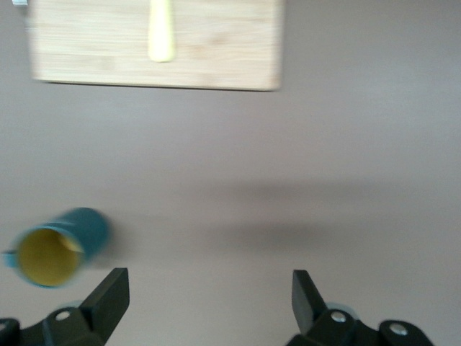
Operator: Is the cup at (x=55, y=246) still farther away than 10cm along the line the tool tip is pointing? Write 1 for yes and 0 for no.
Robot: 1
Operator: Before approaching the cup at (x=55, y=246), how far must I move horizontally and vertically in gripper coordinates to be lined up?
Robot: 24.2cm to the left, 7.2cm down.
